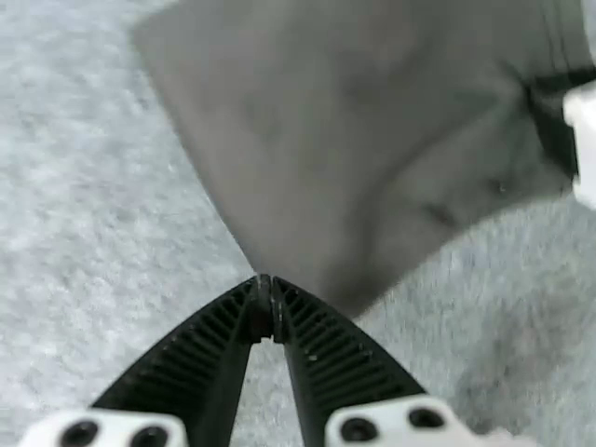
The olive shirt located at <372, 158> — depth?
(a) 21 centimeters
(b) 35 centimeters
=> a
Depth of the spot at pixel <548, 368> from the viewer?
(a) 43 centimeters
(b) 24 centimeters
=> b
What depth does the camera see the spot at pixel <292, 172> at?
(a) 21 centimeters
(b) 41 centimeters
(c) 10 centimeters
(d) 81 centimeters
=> a
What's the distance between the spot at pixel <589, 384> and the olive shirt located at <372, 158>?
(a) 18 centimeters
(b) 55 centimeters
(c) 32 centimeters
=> a
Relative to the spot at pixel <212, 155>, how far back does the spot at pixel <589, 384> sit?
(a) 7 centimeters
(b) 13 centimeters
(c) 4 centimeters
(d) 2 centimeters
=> c
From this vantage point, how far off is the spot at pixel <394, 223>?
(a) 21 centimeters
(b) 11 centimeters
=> a
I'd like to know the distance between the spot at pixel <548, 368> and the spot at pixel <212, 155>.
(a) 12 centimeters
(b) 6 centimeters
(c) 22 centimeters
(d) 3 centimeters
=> c
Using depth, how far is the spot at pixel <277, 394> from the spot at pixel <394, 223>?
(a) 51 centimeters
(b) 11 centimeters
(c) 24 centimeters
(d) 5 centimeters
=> b
